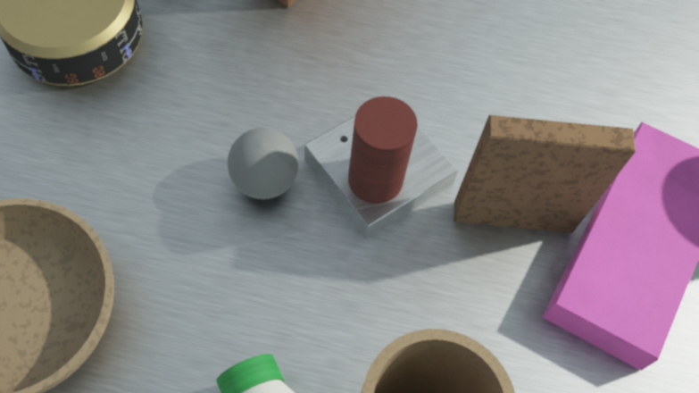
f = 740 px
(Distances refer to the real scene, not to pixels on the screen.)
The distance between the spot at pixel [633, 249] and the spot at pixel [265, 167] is 20 cm.
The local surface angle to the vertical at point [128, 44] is 0 deg.
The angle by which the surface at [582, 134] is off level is 0 deg.
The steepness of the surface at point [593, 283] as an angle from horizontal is 0 deg.
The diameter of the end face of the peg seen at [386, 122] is 3 cm.
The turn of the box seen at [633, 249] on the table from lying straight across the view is 60 deg.
